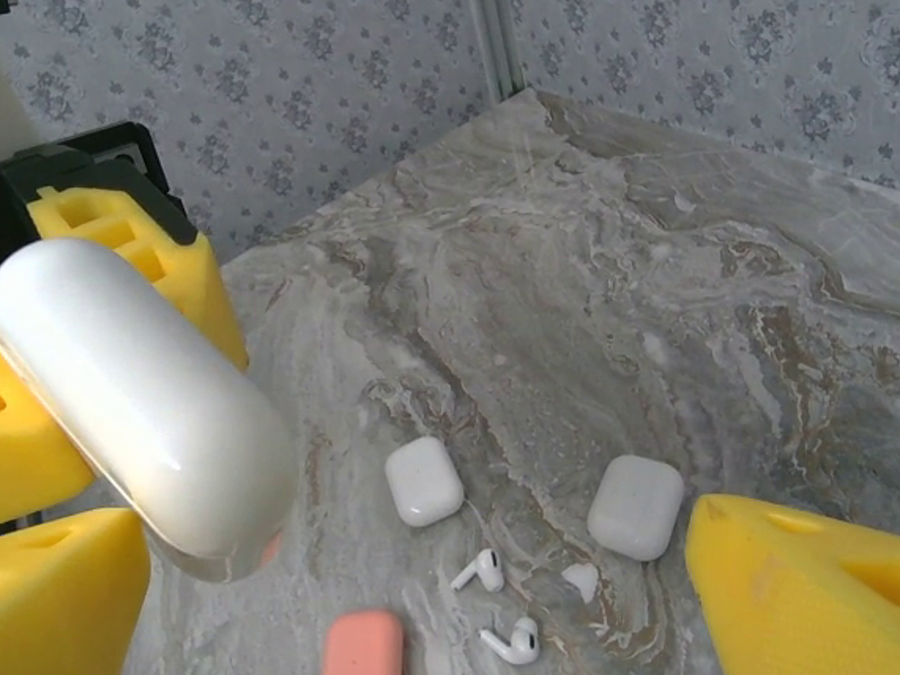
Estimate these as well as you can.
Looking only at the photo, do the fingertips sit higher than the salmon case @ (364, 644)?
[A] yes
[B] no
[A]
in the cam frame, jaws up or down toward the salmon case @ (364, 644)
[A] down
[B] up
[A]
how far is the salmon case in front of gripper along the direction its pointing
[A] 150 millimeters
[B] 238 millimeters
[A]
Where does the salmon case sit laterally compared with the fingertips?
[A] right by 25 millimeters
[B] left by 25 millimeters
[B]
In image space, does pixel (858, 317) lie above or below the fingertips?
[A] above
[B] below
[A]
